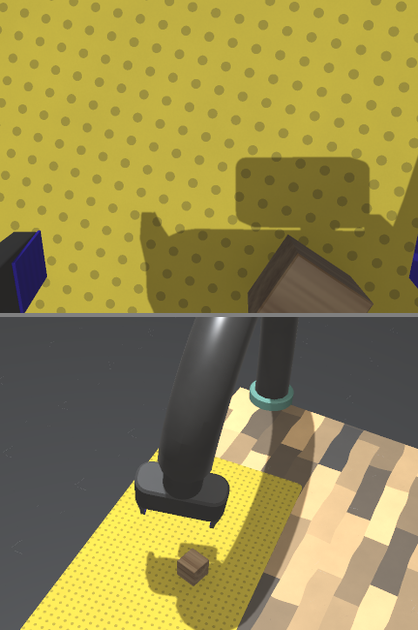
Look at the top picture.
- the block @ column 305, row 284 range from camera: 14.9 centimeters
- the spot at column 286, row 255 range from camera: 16.2 centimeters
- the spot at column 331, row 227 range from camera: 18.1 centimeters
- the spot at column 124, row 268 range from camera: 19.0 centimeters
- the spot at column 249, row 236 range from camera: 18.4 centimeters
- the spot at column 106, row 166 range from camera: 18.9 centimeters
